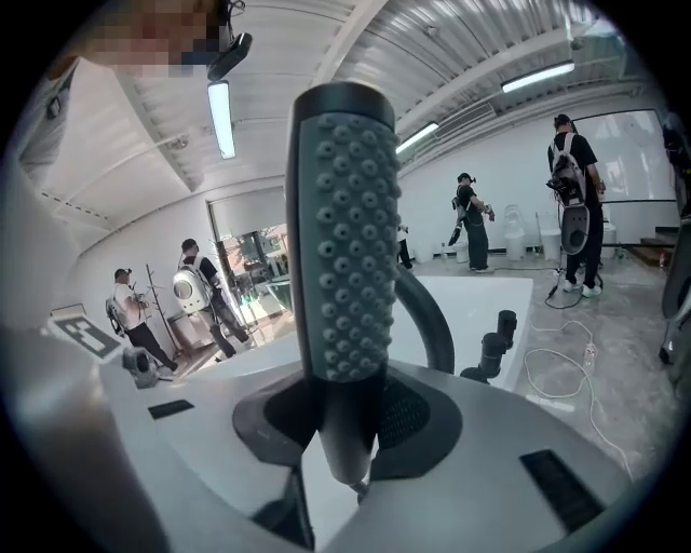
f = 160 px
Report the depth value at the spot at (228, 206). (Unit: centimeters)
The depth is 254.7 centimeters.
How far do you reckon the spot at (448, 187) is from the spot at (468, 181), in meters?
Close to 1.505 meters.
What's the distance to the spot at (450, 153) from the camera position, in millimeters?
Maybe 2744 millimeters.
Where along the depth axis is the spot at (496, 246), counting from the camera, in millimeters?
It's about 2714 millimeters away.
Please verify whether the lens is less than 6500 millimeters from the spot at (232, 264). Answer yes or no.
Yes
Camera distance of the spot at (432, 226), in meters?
I'd estimate 3.832 meters.
